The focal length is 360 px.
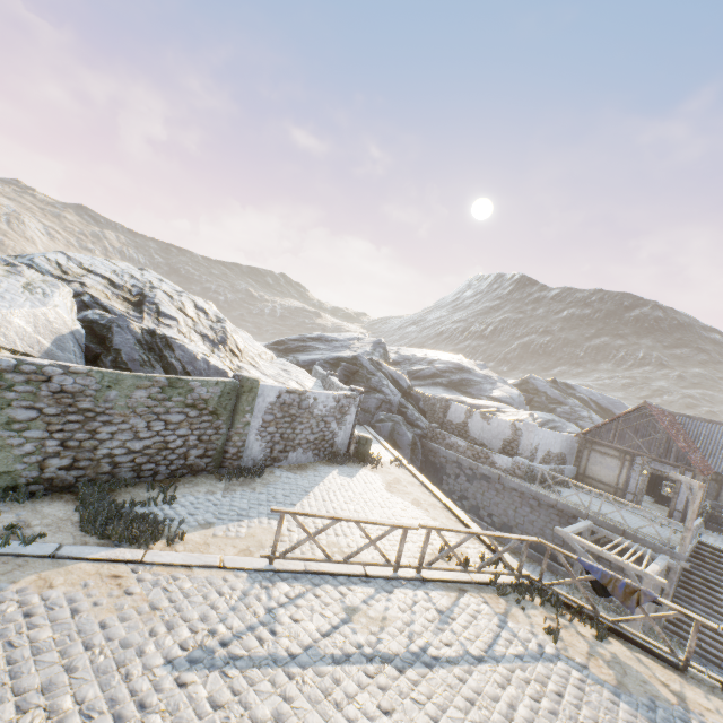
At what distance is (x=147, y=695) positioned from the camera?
15.0 feet

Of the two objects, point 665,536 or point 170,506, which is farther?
point 665,536

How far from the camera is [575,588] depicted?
1639 centimetres

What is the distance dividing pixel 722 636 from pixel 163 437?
21695mm

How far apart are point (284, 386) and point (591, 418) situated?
36.4 m

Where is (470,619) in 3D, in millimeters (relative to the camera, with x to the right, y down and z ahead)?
(2270, 5375, 7527)

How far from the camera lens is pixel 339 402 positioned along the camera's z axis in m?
15.4

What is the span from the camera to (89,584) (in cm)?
605

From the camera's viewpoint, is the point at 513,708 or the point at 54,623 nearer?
the point at 54,623

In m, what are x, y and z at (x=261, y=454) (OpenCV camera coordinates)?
(-3.53, 3.30, 12.78)

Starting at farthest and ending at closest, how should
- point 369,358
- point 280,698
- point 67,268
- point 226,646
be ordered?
point 369,358 > point 67,268 > point 226,646 > point 280,698

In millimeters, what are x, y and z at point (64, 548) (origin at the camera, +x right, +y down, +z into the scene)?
(-5454, 3438, 6648)

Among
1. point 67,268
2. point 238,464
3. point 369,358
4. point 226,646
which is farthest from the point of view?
point 369,358

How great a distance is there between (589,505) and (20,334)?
2256 cm

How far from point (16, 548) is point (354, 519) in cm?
615

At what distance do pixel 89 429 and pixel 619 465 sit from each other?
2593 centimetres

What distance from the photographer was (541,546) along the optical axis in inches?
722

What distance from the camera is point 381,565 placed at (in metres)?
8.30

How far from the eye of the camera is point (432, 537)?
35.4ft

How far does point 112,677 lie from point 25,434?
567 centimetres

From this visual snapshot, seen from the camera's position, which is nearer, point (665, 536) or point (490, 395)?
point (665, 536)

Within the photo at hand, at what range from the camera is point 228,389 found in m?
11.3

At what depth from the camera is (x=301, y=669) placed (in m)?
5.45
